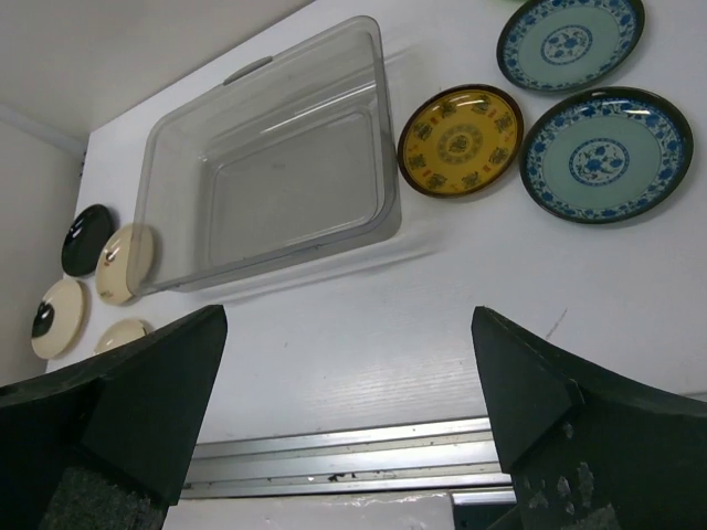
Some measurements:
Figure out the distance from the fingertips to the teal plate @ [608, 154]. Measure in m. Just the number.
0.407
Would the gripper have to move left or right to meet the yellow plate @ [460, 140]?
right
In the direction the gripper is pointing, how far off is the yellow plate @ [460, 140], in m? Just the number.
0.370
